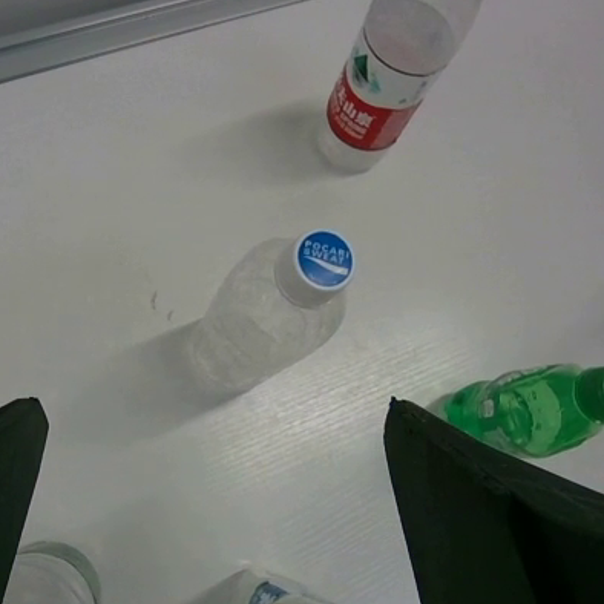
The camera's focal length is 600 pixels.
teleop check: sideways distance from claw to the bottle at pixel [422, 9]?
120 mm to the right.
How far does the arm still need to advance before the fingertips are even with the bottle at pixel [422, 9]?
294 mm.
